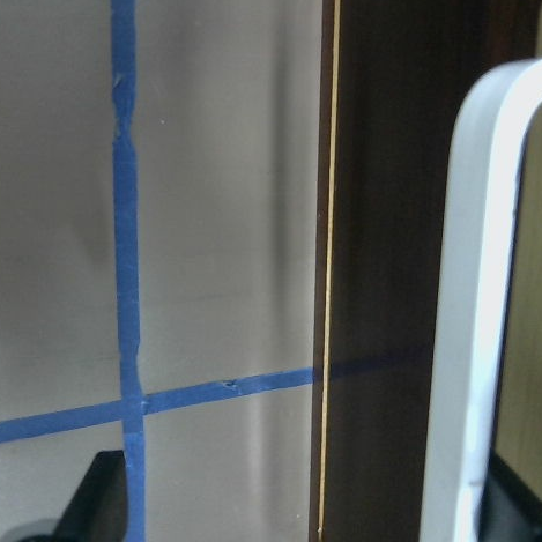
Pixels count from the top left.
Q: Based on this wrist cam shot, is the white handle at (484,277) left of where the TCP is now? Answer yes or no.
A: no
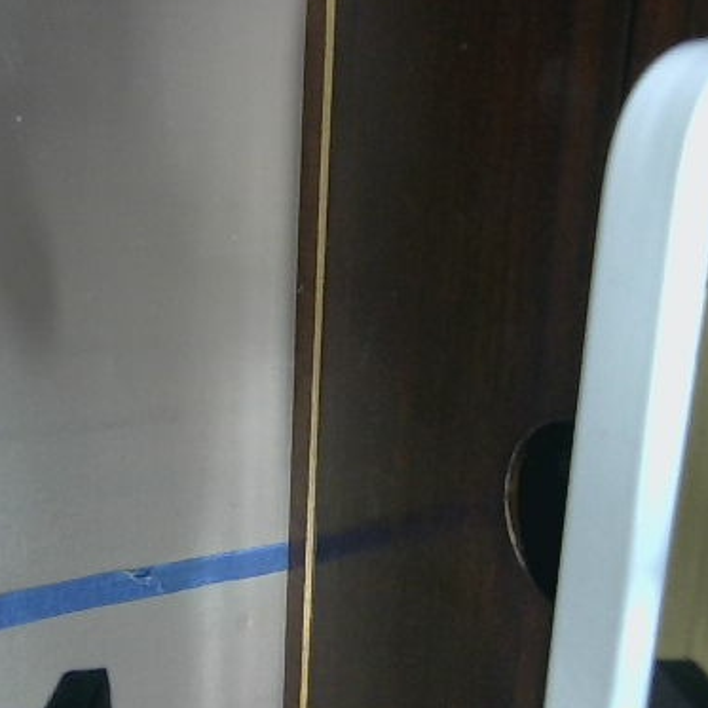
Q: Based on this wrist cam shot, is the pale handle left of where the TCP is now? Answer yes or no.
A: no
